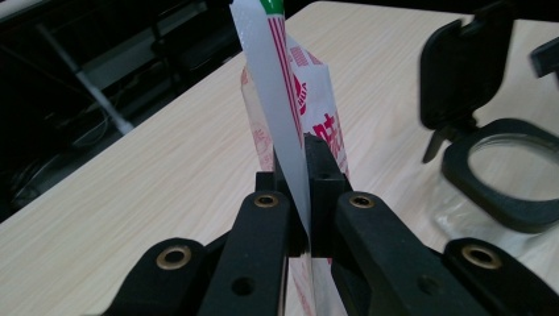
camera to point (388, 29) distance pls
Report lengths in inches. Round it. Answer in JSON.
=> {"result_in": 20}
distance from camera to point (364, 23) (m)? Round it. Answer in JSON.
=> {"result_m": 0.53}
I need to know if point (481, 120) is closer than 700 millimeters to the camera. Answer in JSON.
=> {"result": true}
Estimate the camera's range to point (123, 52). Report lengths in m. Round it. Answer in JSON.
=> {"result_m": 1.48}
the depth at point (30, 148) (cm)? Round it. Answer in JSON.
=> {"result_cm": 138}
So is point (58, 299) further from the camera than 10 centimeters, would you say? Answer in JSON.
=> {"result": true}
